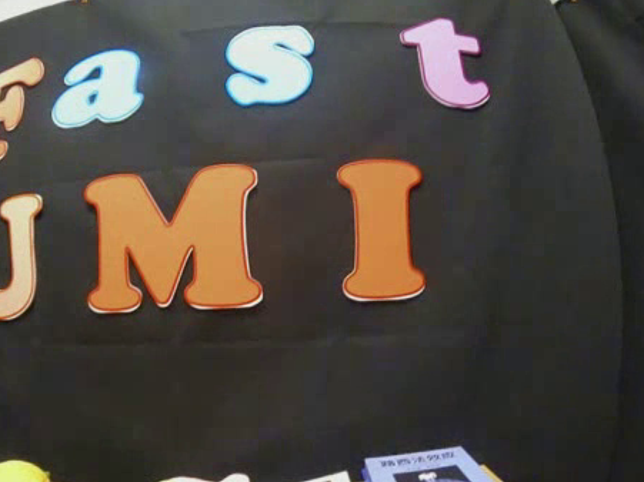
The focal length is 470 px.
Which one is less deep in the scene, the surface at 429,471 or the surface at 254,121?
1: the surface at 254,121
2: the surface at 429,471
2
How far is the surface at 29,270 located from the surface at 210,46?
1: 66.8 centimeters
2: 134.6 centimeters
1
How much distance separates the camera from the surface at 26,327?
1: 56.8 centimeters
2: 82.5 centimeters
2
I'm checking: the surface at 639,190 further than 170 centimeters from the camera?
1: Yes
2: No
2
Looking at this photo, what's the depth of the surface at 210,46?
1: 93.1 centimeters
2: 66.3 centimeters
1
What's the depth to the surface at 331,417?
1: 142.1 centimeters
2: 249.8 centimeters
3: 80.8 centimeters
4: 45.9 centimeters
3
